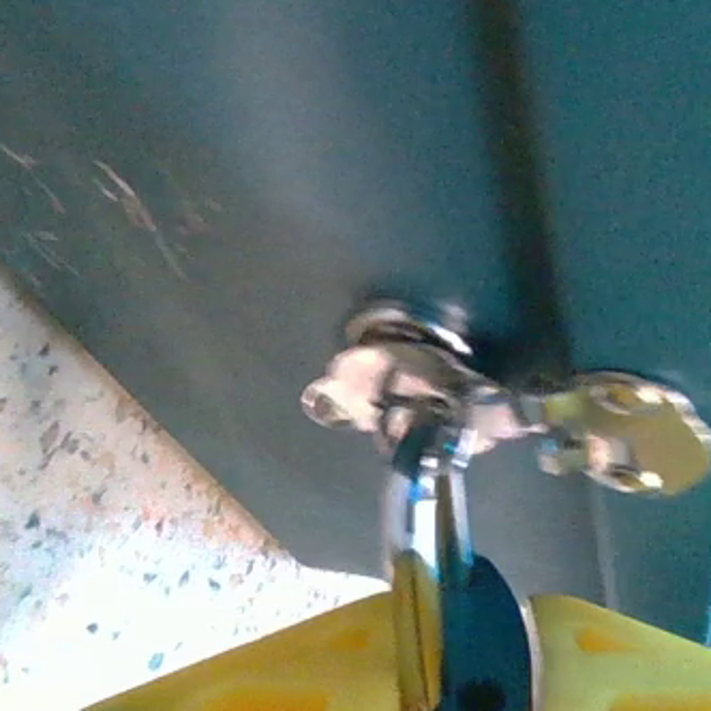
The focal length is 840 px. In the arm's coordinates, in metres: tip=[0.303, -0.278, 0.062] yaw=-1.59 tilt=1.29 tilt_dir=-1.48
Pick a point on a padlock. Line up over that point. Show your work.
Padlock: pixel (474, 682)
Going straight down, the gripper lands at: (93, 558)
Offset right in the picture ≈ -0.018 m (measured parallel to the ground, though from here the point appears right of the landing spot)
Offset up in the picture ≈ 0.012 m (measured parallel to the ground, though from here the point appears below the landing spot)
Picture right, in the arm's axes = (cos(yaw), sin(yaw)) = (cos(-1.59), sin(-1.59)) = (-0.019, -1.000)
Picture up, in the arm's axes = (-sin(yaw), cos(yaw)) = (1.000, -0.019)
Move = offset right × picture right + offset up × picture up = -0.018 × (-0.019, -1.000) + 0.012 × (1.000, -0.019) = (0.012, 0.018) m
Goal = tip + move = (0.303, -0.278) + (0.012, 0.018) = (0.315, -0.260) m
Length of the move = √(0.012² + 0.018²) = 0.022 m
Lined up before the move (within 0.02 m)? 0.022 ≥ 0.02, so no
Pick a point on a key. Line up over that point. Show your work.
Key: pixel (634, 437)
Going straight down, the gripper lands at: (93, 558)
Offset right in the picture ≈ -0.003 m
Offset up in the picture ≈ 0.029 m
Picture right, in the arm's axes = (cos(yaw), sin(yaw)) = (cos(-1.59), sin(-1.59)) = (-0.019, -1.000)
Picture up, in the arm's axes = (-sin(yaw), cos(yaw)) = (1.000, -0.019)
Move = offset right × picture right + offset up × picture up = -0.003 × (-0.019, -1.000) + 0.029 × (1.000, -0.019) = (0.029, 0.002) m
Goal = tip + move = (0.303, -0.278) + (0.029, 0.002) = (0.332, -0.276) m
Length of the move = √(0.029² + 0.002²) = 0.029 m
Lined up before the move (within 0.02 m)? 0.029 ≥ 0.02, so no
